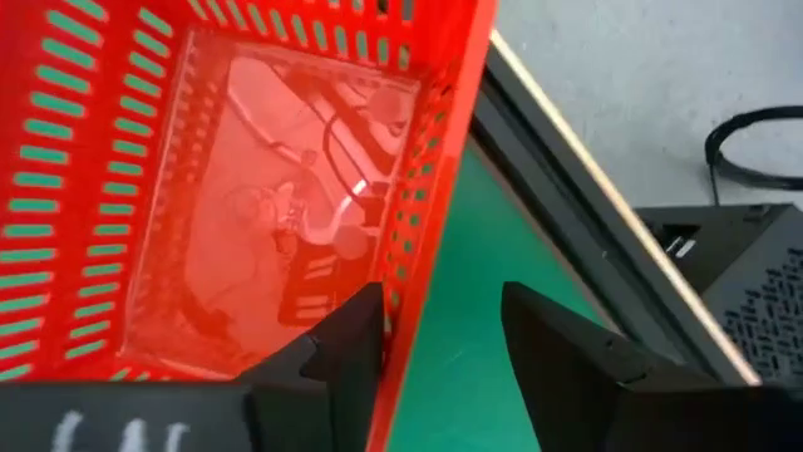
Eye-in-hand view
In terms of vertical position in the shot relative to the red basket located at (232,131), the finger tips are further down.
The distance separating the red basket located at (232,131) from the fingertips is 9cm.
